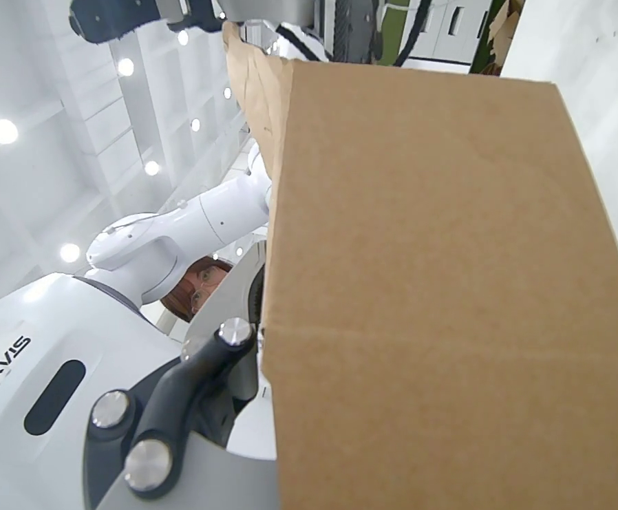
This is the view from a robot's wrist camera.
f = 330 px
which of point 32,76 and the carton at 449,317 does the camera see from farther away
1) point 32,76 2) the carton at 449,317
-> 1
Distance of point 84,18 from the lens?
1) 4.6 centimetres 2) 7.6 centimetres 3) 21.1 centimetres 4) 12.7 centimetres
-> 4
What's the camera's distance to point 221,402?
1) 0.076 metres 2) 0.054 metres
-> 1
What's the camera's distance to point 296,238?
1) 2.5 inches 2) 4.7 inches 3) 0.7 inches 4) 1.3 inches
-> 1
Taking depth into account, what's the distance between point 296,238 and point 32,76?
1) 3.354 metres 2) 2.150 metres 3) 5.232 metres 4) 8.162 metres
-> 3
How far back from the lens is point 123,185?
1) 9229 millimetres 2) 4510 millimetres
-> 2
